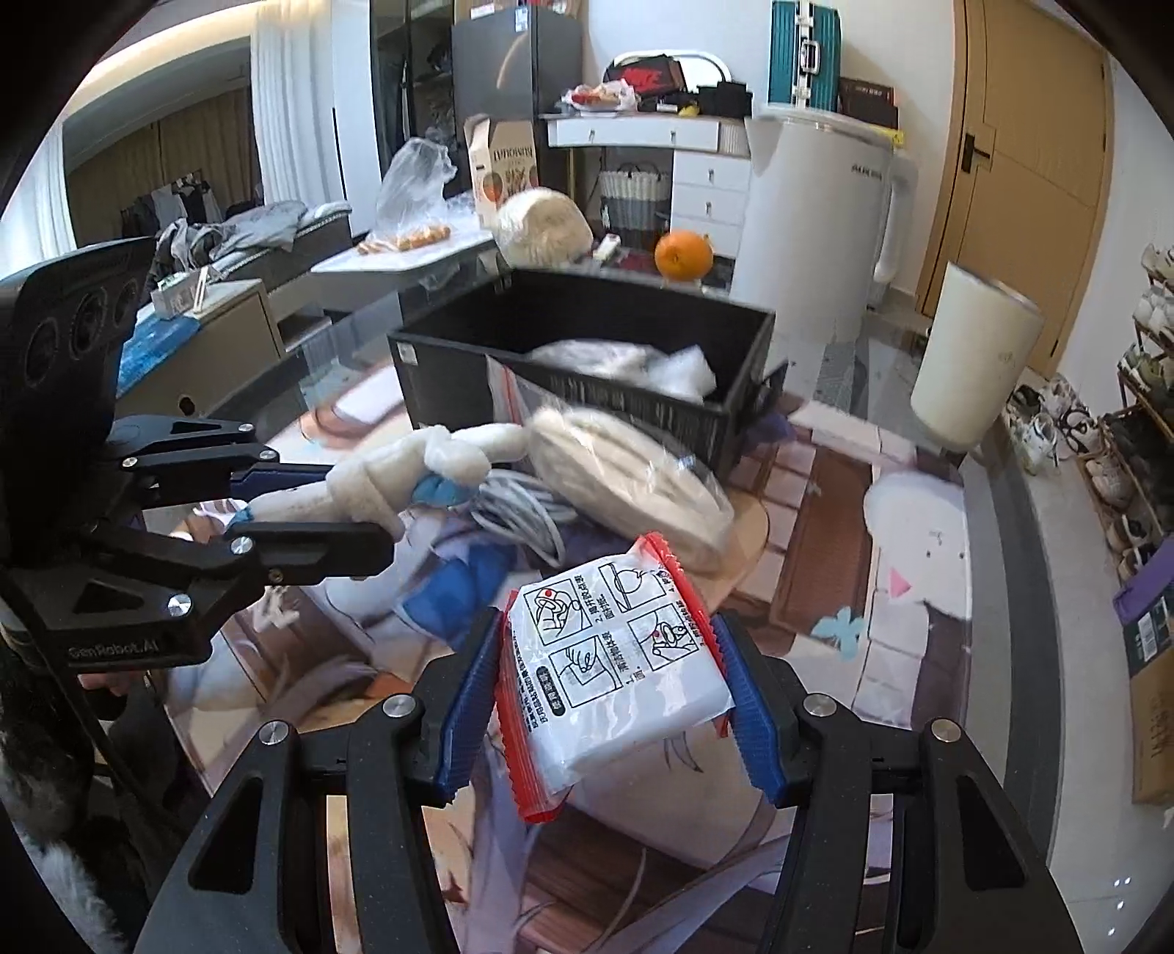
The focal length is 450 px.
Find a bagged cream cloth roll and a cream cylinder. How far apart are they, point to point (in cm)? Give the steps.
Bagged cream cloth roll: at (593, 459), depth ≈ 16.0 cm
Cream cylinder: at (963, 405), depth ≈ 23.9 cm
Difference across the image ≈ 26.2 cm
Depth difference = 23.9 - 16.0 = 7.9 cm
Distance = √(difference across the image² + depth difference²) = √(26.2² + 7.9²) = 27.4 cm
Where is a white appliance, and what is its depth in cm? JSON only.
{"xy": [813, 249], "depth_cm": 32.0}
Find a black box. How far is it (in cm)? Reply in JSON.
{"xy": [515, 312], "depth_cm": 28.9}
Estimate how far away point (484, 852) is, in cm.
11.3
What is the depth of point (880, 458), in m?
0.255
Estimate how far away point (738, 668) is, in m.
0.093
